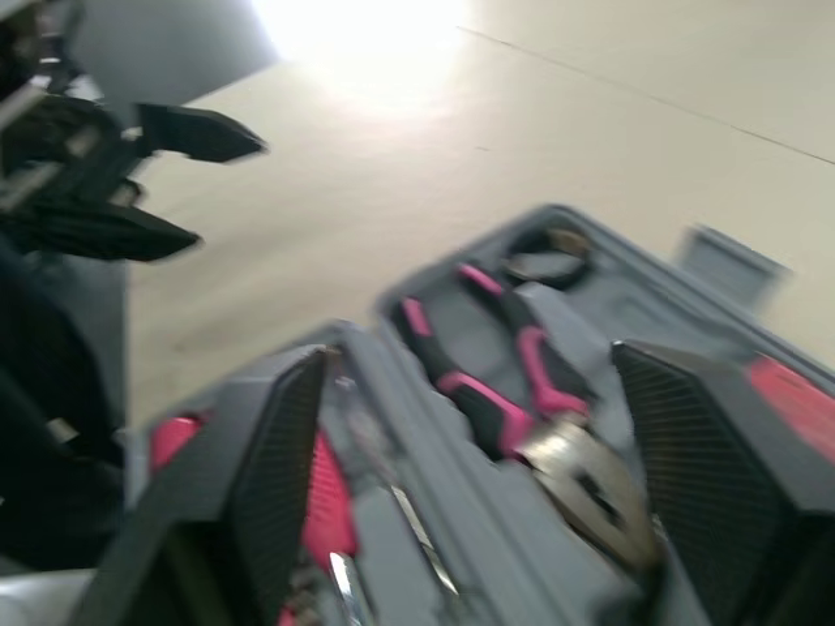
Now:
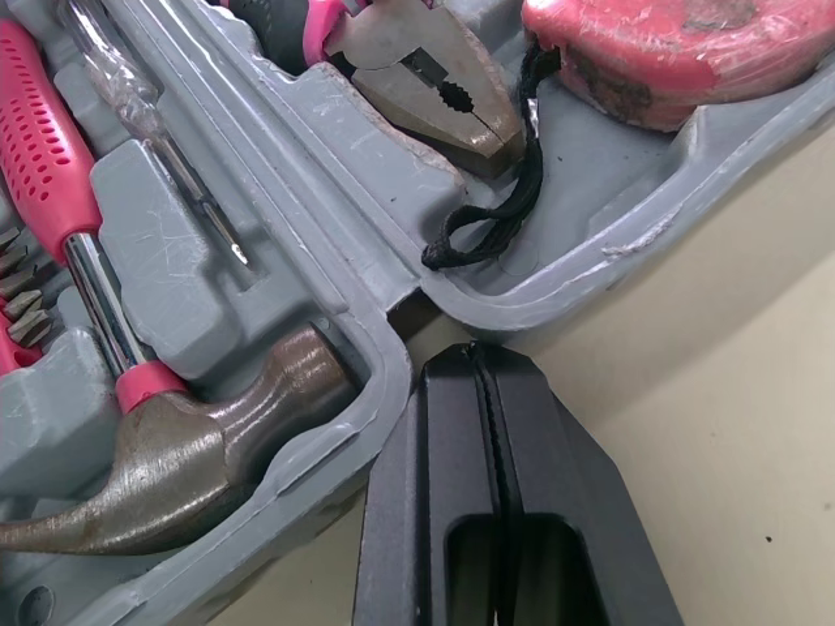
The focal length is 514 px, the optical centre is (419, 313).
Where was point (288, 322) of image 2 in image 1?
out of view
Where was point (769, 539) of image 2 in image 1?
out of view
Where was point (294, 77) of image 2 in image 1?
[496, 465]
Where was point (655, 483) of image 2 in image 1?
out of view
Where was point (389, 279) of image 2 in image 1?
out of view
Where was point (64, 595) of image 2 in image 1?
out of view
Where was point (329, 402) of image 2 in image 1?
out of view
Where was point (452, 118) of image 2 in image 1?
[609, 529]
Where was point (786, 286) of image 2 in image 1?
out of view
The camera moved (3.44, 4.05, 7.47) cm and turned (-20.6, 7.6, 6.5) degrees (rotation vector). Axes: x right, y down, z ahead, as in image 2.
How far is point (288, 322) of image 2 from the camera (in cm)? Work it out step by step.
Same point in image 1: out of view, so can't triangulate
Depth by eye ≈ 10.3 cm
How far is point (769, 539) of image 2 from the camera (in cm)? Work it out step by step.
Same point in image 1: out of view, so can't triangulate
Depth by eye ≈ 7.9 cm
